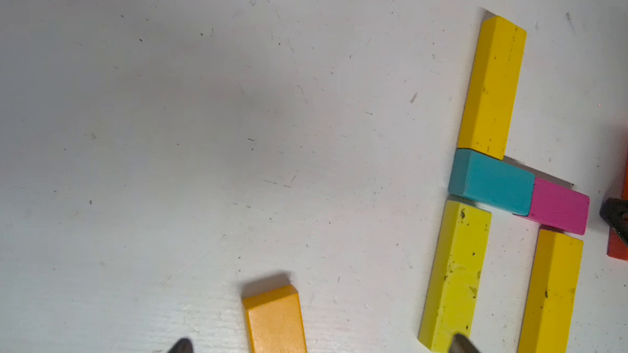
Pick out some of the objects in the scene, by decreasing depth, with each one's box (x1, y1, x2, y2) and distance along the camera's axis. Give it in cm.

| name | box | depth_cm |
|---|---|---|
| magenta block | [527, 178, 590, 235] | 25.8 |
| yellow block | [458, 17, 527, 159] | 23.9 |
| teal block | [448, 149, 535, 216] | 23.3 |

